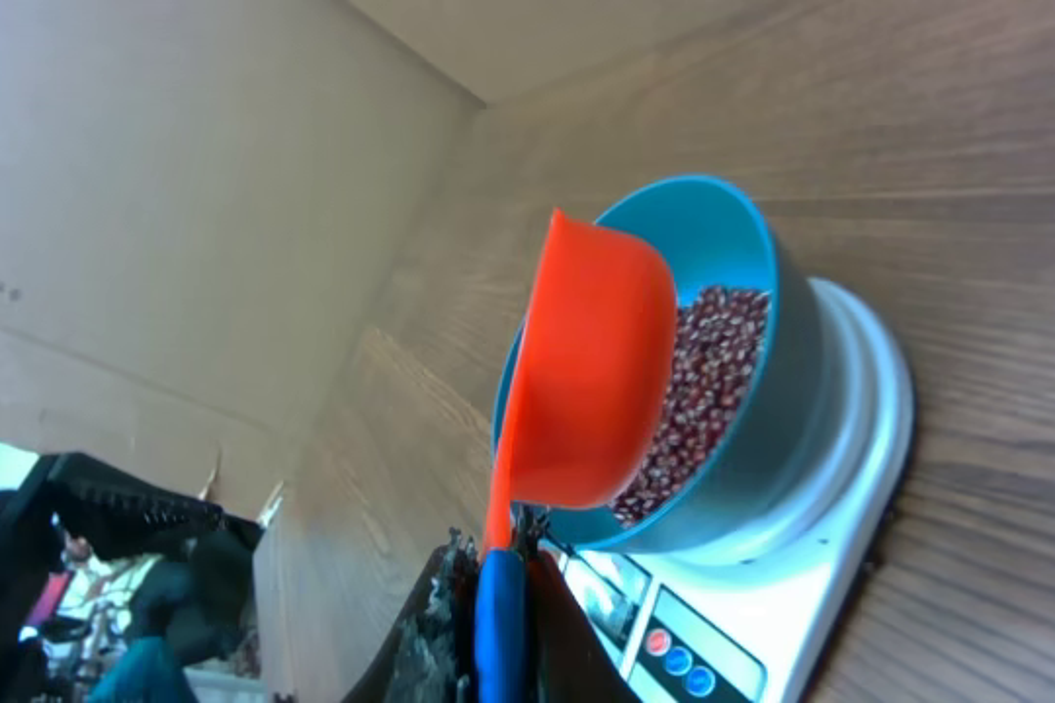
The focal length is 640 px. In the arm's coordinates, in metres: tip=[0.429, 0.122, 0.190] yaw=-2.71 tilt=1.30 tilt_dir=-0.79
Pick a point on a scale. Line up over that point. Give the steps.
Scale: at (710, 616)
Going straight down, the gripper lands: below the picture
Gap right in the picture ≈ -0.089 m
Gap up in the picture ≈ 0.054 m
Picture right, in the arm's axes = (cos(yaw), sin(yaw)) = (cos(-2.71), sin(-2.71)) = (-0.908, -0.418)
Picture up, in the arm's axes = (-sin(yaw), cos(yaw)) = (0.418, -0.908)
Move = gap right * picture right + gap up * picture up = -0.089 * (-0.908, -0.418) + 0.054 * (0.418, -0.908) = (0.103, -0.012) m
Goal = tip + move = (0.429, 0.122) + (0.103, -0.012) = (0.532, 0.110) m
Length of the move = sqrt(0.103^2 + (-0.012)^2) = 0.104 m
Already lined up (within 0.02 m)? 0.104 >= 0.02, so no
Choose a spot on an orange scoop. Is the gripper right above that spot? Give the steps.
Orange scoop: at (602, 315)
Going straight down, the gripper lands: below the picture
Gap right in the picture ≈ 0.019 m
Gap up in the picture ≈ 0.044 m
Picture right, in the arm's axes = (cos(yaw), sin(yaw)) = (cos(-2.71), sin(-2.71)) = (-0.908, -0.418)
Picture up, in the arm's axes = (-sin(yaw), cos(yaw)) = (0.418, -0.908)
Move = gap right * picture right + gap up * picture up = 0.019 * (-0.908, -0.418) + 0.044 * (0.418, -0.908) = (0.001, -0.048) m
Goal = tip + move = (0.429, 0.122) + (0.001, -0.048) = (0.430, 0.074) m
Length of the move = sqrt(0.001^2 + (-0.048)^2) = 0.048 m
Lined up (within 0.02 m)? 0.048 >= 0.02, so no
